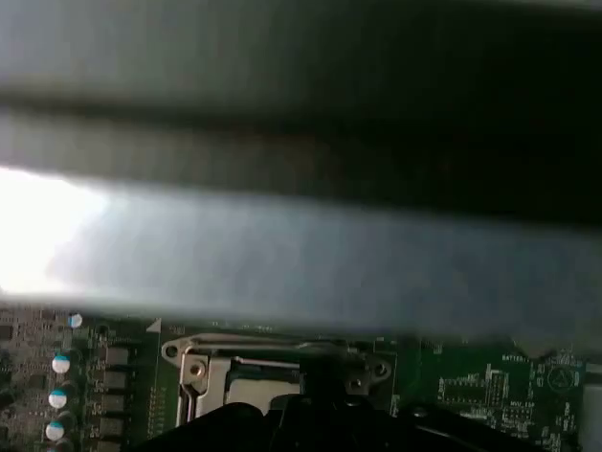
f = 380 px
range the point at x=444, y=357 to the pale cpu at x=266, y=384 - 3.3 inches
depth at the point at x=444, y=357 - 6.9 inches
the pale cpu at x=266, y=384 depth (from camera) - 6.5 inches
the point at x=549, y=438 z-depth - 7.0 inches
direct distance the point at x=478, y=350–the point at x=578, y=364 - 2.0 inches
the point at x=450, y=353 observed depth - 6.9 inches
